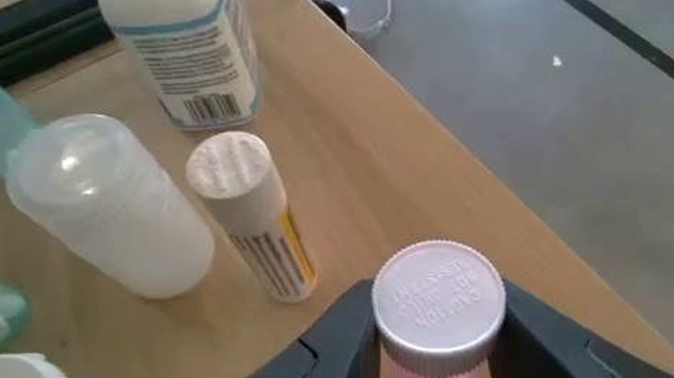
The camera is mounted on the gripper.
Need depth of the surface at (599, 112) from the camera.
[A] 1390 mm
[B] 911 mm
A
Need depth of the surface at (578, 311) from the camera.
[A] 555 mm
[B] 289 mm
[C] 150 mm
C
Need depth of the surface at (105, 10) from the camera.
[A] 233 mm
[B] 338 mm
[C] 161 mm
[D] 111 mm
C
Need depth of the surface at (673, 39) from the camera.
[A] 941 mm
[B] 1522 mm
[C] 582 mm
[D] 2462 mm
B
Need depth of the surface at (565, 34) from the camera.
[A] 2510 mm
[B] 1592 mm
B
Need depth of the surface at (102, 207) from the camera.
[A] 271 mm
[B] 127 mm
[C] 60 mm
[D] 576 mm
B
